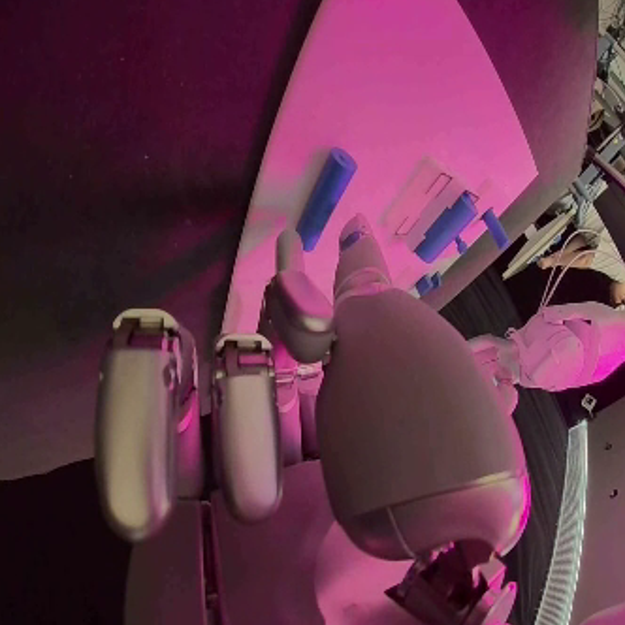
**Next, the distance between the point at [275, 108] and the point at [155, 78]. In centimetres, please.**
Around 4.9cm.

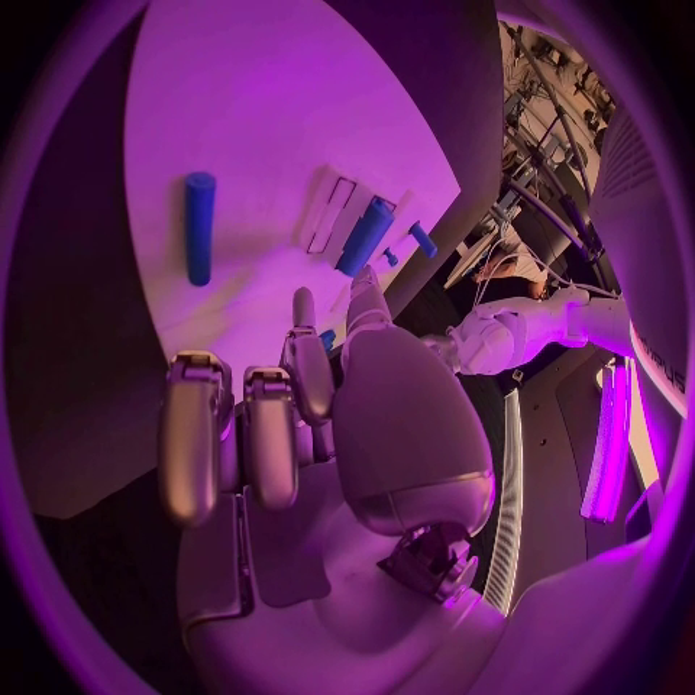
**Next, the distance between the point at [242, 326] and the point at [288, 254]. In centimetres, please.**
Around 7.5cm.

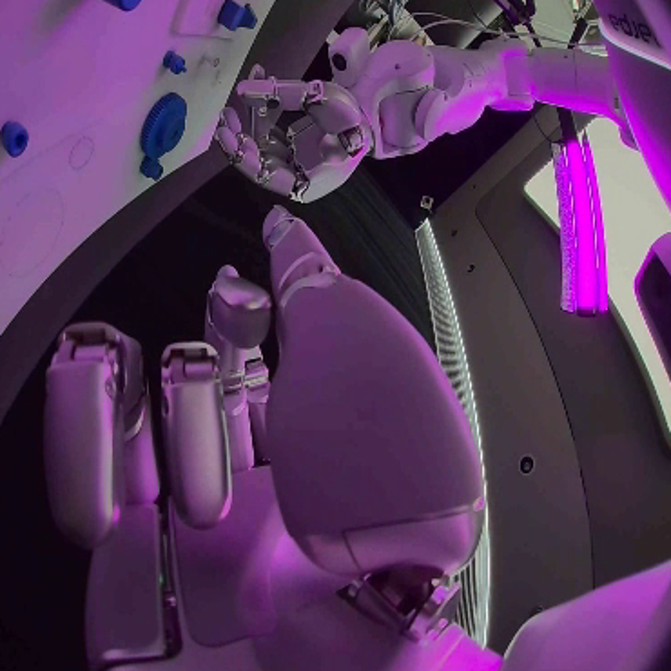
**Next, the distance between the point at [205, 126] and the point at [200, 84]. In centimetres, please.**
Around 8.8cm.

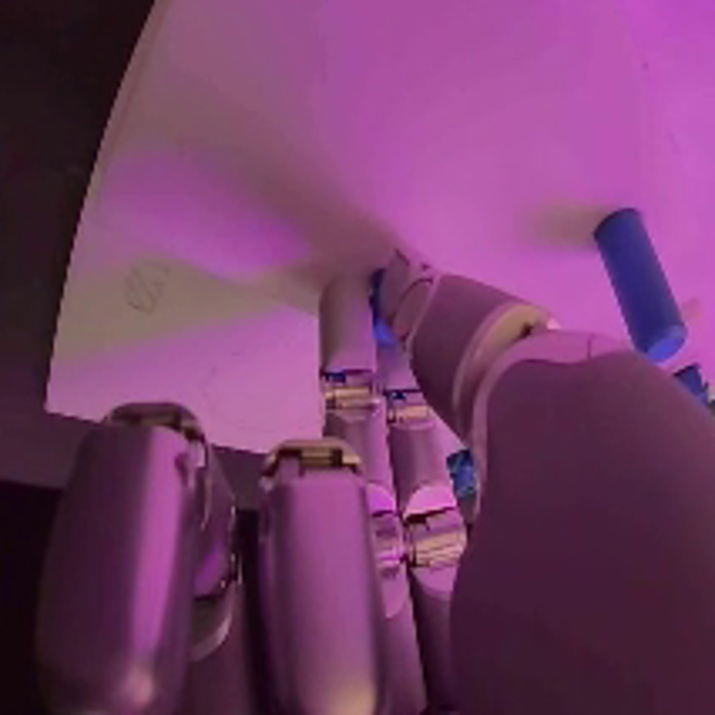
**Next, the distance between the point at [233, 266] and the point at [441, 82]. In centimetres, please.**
Around 7.8cm.

